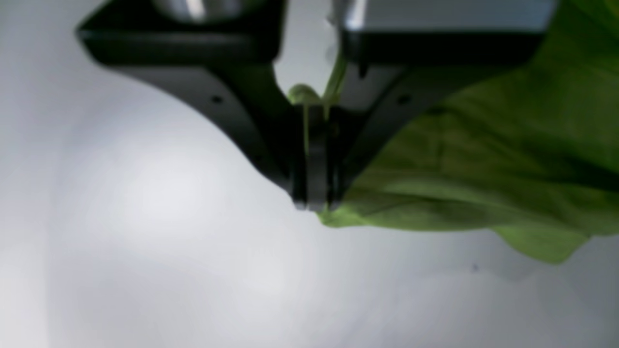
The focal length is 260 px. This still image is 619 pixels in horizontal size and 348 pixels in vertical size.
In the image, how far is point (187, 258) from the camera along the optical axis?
25.1 centimetres

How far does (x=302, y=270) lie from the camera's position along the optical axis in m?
0.241

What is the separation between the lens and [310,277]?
24.1 centimetres

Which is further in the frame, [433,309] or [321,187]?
[433,309]

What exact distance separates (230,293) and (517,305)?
0.847 ft

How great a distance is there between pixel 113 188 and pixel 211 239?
0.348ft

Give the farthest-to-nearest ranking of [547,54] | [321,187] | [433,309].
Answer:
[433,309]
[547,54]
[321,187]

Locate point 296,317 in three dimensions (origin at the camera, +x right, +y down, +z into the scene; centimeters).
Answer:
(-1.3, 13.6, 24.7)

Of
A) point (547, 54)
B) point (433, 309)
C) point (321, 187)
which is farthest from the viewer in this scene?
point (433, 309)

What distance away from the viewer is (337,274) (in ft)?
0.784

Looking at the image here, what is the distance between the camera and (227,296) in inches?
9.88

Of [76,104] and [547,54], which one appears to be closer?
[547,54]

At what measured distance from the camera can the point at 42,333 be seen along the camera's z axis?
10.92 inches

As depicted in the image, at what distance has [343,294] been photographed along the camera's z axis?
240 millimetres

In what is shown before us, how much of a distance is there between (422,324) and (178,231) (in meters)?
0.242

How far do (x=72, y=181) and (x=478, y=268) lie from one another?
0.385 m

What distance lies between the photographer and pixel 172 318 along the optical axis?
0.258m

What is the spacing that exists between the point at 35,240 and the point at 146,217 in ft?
0.437

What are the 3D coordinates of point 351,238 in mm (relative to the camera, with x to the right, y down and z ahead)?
(37, 58, 234)

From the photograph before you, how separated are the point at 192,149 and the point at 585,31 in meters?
0.325

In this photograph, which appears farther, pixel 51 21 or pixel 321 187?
pixel 51 21

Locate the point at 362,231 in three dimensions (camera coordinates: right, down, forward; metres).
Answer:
(0.047, 0.052, 0.233)

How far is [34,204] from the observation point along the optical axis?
0.857ft
